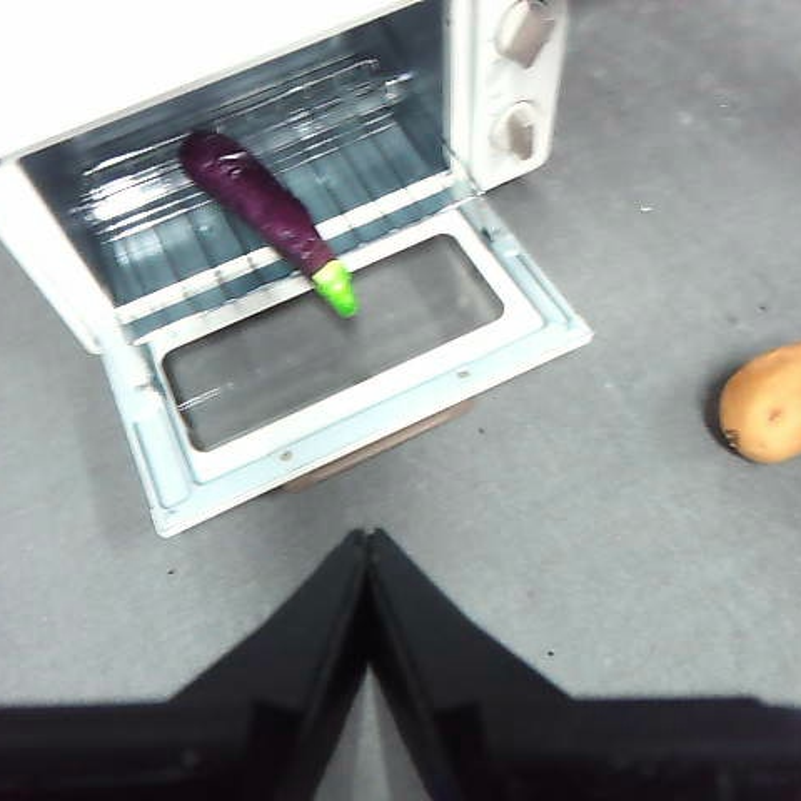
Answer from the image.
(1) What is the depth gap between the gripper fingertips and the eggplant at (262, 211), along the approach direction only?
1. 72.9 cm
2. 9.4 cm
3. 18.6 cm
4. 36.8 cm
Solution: 4
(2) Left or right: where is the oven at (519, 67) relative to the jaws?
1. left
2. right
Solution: 2
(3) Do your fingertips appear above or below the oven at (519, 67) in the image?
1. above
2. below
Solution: 2
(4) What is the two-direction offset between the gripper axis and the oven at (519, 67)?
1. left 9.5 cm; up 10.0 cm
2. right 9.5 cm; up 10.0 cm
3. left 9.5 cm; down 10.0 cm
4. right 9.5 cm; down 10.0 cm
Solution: 2
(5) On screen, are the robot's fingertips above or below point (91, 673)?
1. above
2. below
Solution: 1
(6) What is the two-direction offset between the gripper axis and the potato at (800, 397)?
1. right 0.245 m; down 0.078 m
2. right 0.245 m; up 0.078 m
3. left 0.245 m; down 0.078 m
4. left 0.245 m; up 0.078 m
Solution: 1
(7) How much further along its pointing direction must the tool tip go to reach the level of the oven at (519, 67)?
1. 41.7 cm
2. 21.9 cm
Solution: 1
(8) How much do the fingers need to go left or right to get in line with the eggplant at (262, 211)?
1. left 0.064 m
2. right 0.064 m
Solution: 1
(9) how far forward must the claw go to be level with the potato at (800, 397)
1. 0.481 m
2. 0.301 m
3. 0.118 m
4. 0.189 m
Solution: 2
